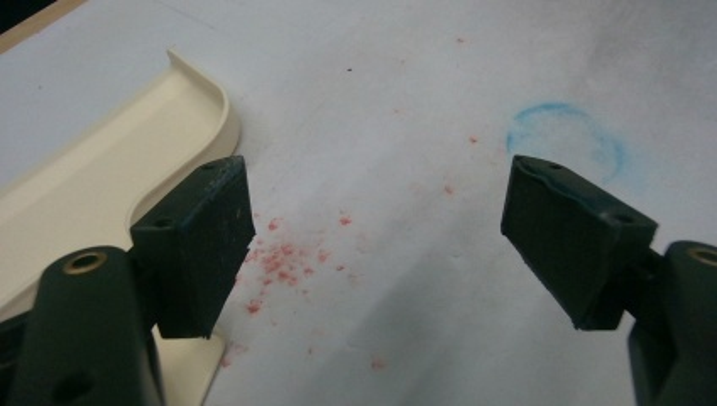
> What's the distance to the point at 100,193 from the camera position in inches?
approximately 7.6 inches
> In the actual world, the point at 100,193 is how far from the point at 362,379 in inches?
approximately 6.6 inches
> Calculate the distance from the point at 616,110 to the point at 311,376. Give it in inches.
approximately 6.6 inches
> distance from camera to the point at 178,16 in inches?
approximately 10.9 inches
